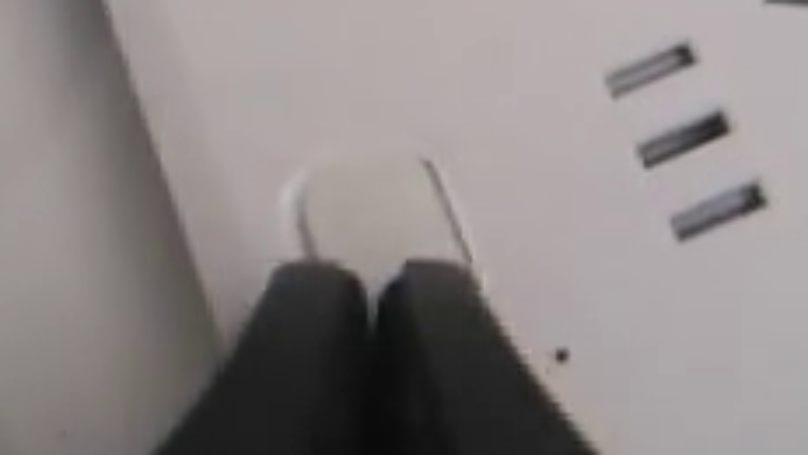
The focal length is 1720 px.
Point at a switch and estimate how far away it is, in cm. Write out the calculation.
Pixel: (386, 204)
Endpoints: (303, 244), (444, 202)
Apparent size = sqrt((444 - 303)**2 + (244 - 202)**2) = 147 px
Real size ~ 1.2 cm
Depth = focal length * real size / apparent size = 1720 * 1.2 / 147 = 14.0 cm
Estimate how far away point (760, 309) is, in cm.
13.4
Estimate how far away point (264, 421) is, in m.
0.092
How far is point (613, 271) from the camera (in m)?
0.137
